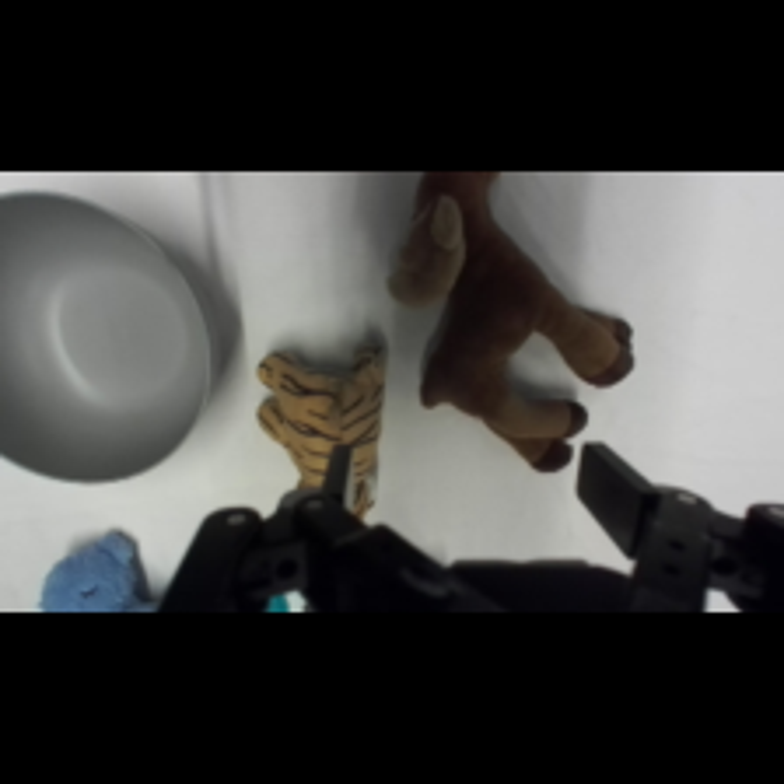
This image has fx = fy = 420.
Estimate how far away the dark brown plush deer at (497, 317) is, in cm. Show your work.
True span ≈ 10.1 cm
Edges: (422, 384), (545, 276)
Span in pixels = √((545 − 422)² + (384 − 276)²) = 164 px
Depth = focal length × true span ÷ span in pixels = 420 × 10.1 ÷ 164 = 25.9 cm
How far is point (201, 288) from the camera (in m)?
0.29
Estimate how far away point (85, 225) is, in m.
0.27
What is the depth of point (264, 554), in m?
0.10
